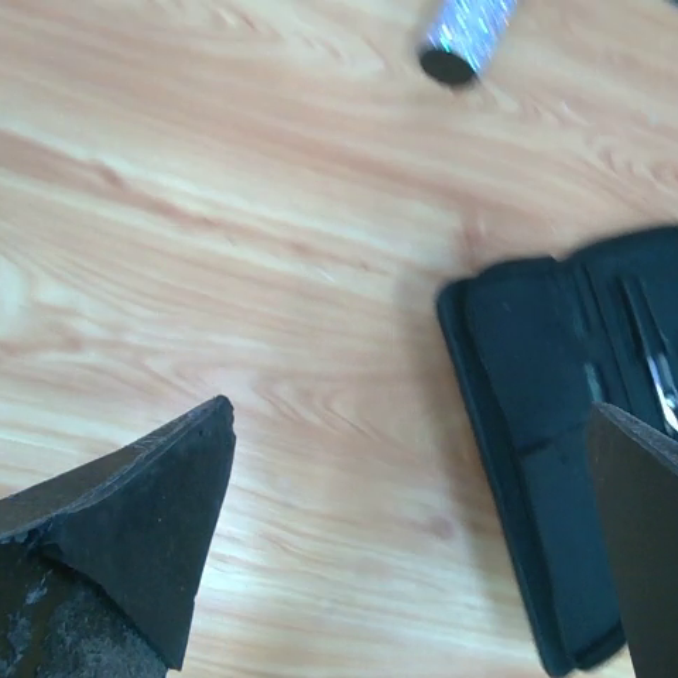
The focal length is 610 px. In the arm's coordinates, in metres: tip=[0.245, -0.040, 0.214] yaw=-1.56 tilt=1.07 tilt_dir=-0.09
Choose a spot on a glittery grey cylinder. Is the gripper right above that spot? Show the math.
Glittery grey cylinder: at (464, 34)
Spot straight below the gripper: (344, 433)
Error right in the picture ~ 0.059 m
Error up in the picture ~ 0.228 m
Picture right, in the arm's axes = (cos(yaw), sin(yaw)) = (cos(-1.56), sin(-1.56)) = (0.011, -1.000)
Picture up, in the arm's axes = (-sin(yaw), cos(yaw)) = (1.000, 0.011)
Move = error right * picture right + error up * picture up = 0.059 * (0.011, -1.000) + 0.228 * (1.000, 0.011) = (0.229, -0.056) m
Goal = tip + move = (0.245, -0.040) + (0.229, -0.056) = (0.474, -0.096) m
Distance to move = sqrt(0.229**2 + (-0.056)**2) = 0.236 m
Lined up (within 0.02 m)? 0.236 >= 0.02, so no
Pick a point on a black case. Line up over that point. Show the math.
Black case: at (555, 324)
Spot straight below the gripper: (344, 433)
Error right in the picture ~ 0.123 m
Error up in the picture ~ 0.066 m
Picture right, in the arm's axes = (cos(yaw), sin(yaw)) = (cos(-1.56), sin(-1.56)) = (0.011, -1.000)
Picture up, in the arm's axes = (-sin(yaw), cos(yaw)) = (1.000, 0.011)
Move = error right * picture right + error up * picture up = 0.123 * (0.011, -1.000) + 0.066 * (1.000, 0.011) = (0.067, -0.122) m
Goal = tip + move = (0.245, -0.040) + (0.067, -0.122) = (0.312, -0.162) m
Distance to move = sqrt(0.067**2 + (-0.122)**2) = 0.139 m
Lined up before the move (within 0.02 m)? 0.139 >= 0.02, so no
